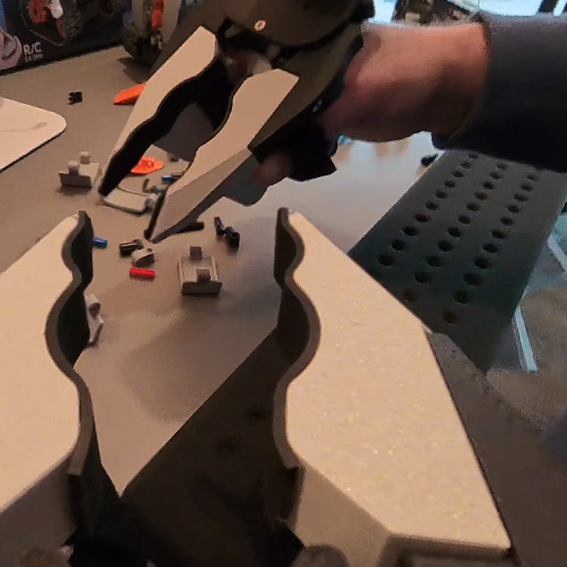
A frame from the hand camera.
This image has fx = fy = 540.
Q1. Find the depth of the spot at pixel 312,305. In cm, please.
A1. 10.1 centimeters.

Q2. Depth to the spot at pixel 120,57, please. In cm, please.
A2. 61.0 centimeters.

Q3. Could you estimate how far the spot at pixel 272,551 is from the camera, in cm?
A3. 20.4 centimeters.

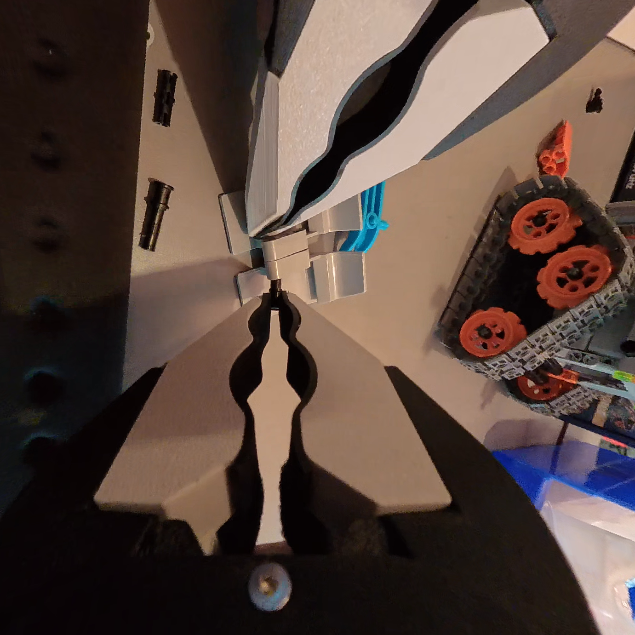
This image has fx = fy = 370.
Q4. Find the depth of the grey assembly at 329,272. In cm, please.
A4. 17.3 centimeters.

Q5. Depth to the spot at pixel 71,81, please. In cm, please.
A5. 9.3 centimeters.

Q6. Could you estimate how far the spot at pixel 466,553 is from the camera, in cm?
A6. 5.9 centimeters.

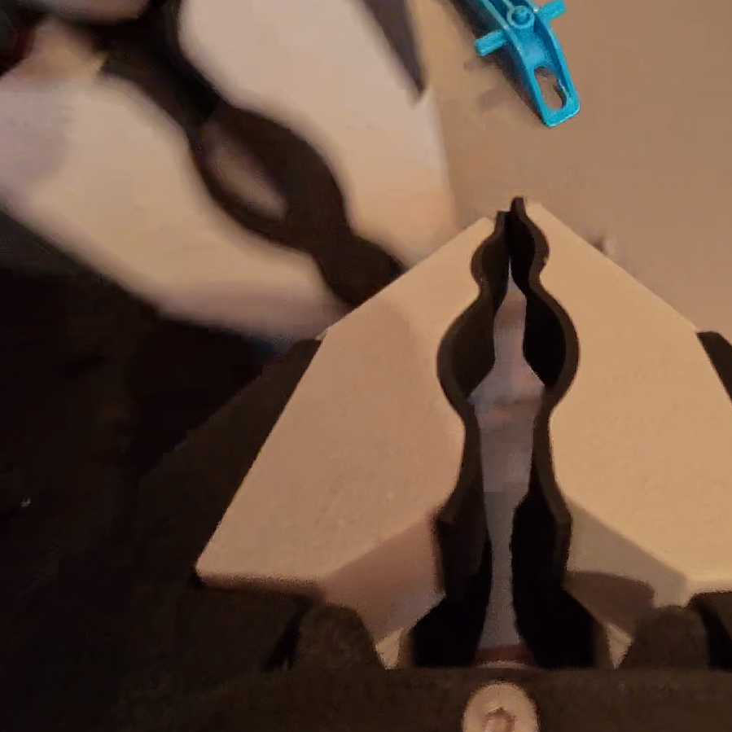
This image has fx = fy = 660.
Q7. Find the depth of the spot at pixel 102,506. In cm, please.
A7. 15.3 centimeters.

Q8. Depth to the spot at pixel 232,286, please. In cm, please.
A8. 12.8 centimeters.

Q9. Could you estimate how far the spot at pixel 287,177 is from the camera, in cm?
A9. 12.7 centimeters.

